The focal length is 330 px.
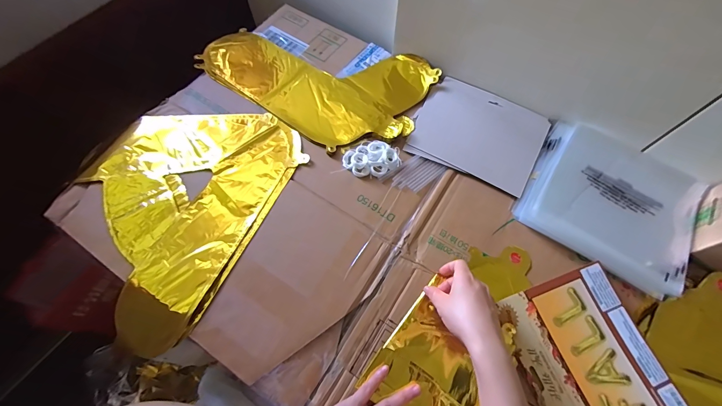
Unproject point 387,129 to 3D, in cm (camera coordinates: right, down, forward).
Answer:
(4.4, -12.2, 54.2)

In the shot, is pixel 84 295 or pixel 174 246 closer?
pixel 174 246

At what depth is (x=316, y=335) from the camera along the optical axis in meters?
0.42

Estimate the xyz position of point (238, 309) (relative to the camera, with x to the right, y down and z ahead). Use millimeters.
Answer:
(-164, 142, 434)

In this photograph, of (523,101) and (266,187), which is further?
(523,101)

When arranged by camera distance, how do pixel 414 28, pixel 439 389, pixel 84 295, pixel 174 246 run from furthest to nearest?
pixel 84 295, pixel 414 28, pixel 174 246, pixel 439 389

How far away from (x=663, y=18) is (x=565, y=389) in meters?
0.56

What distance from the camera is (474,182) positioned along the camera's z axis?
520 mm

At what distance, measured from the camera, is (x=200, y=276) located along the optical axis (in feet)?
1.45

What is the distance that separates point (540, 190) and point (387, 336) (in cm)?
31.7

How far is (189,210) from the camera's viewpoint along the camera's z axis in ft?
1.59

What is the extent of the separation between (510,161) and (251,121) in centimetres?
44.0

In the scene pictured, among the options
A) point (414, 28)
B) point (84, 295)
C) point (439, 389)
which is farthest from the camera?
point (84, 295)

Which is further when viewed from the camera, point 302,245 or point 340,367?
point 302,245

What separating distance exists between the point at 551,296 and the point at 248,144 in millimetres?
502

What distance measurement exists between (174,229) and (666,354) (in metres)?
0.72

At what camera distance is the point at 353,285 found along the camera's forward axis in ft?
1.47

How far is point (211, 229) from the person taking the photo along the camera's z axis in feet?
1.56

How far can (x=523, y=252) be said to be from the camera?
470 millimetres

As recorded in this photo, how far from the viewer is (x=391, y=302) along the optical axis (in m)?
0.44

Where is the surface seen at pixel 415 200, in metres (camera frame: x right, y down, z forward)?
(0.084, -0.005, 0.503)

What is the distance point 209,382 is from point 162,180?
40.7 centimetres

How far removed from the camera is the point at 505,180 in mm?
513
